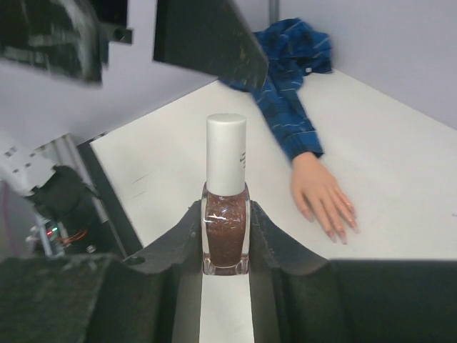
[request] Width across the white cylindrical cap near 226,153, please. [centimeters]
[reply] 1.6 cm
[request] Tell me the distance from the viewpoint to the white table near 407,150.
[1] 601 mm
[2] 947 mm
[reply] 1
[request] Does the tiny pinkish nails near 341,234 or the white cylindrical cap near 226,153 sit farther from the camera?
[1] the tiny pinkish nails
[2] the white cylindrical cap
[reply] 1
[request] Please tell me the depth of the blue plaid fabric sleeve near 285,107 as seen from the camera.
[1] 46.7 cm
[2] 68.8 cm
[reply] 2
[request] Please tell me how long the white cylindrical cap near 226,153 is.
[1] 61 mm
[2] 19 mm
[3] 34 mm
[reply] 3
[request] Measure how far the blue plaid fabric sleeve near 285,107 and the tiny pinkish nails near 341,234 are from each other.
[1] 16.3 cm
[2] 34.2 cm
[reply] 2
